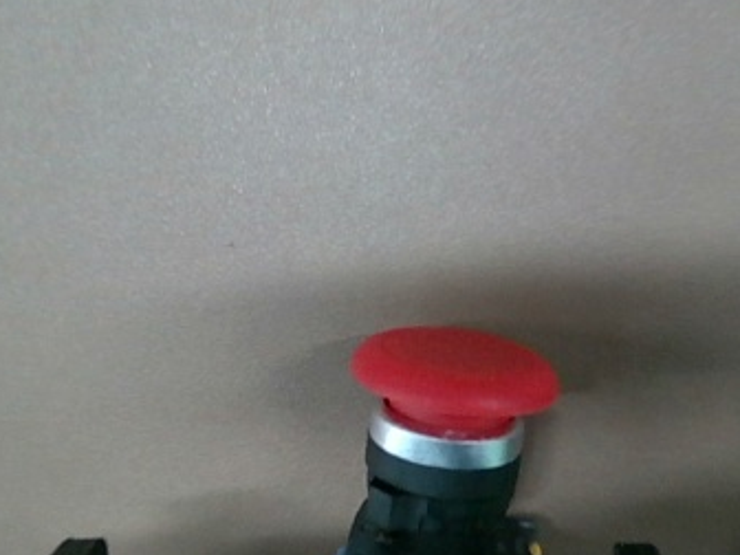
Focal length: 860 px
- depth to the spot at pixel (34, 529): 19.4 centimetres
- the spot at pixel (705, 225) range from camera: 16.8 centimetres
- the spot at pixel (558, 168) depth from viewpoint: 17.0 centimetres
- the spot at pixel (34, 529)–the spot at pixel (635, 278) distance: 14.1 centimetres
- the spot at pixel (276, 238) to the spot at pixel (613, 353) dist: 7.3 centimetres
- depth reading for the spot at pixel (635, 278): 17.1 centimetres
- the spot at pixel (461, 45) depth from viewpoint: 17.0 centimetres
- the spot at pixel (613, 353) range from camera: 17.3 centimetres
